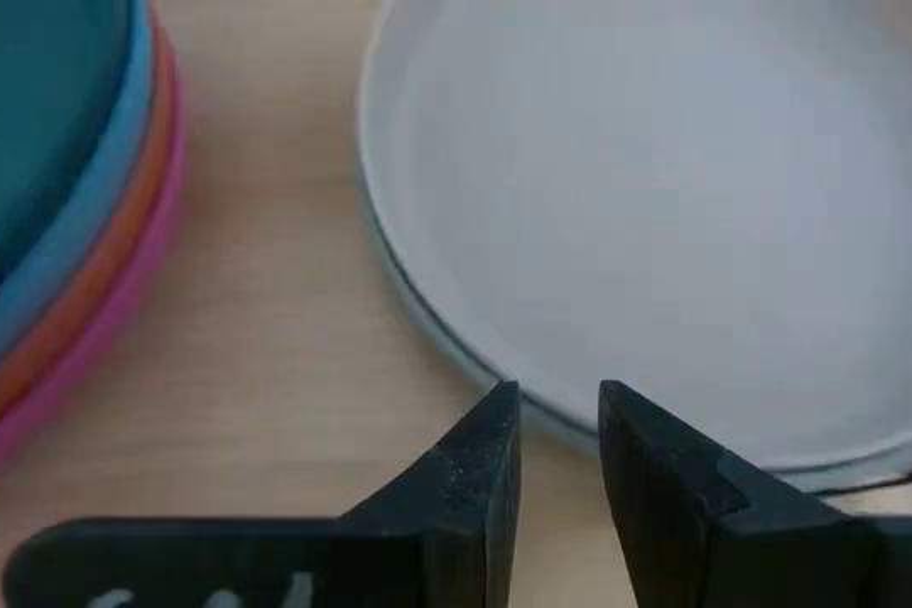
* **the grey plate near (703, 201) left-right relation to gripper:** Right
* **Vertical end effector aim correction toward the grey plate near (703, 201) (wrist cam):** Up
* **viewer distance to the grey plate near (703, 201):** 0.174 m
